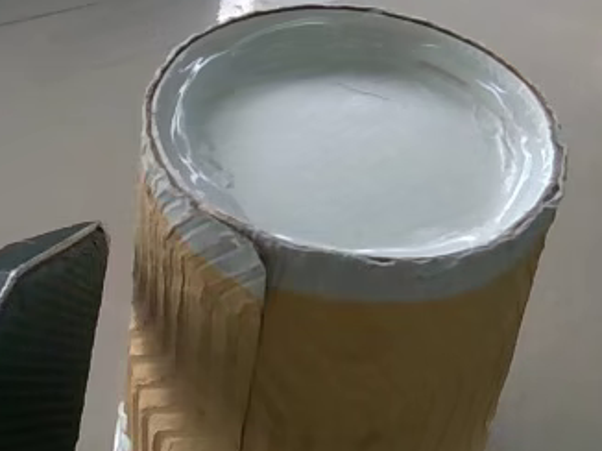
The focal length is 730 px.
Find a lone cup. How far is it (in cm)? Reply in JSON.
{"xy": [338, 311], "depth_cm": 8.0}
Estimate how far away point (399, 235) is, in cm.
8.5
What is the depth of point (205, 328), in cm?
8.7
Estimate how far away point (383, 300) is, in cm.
8.0
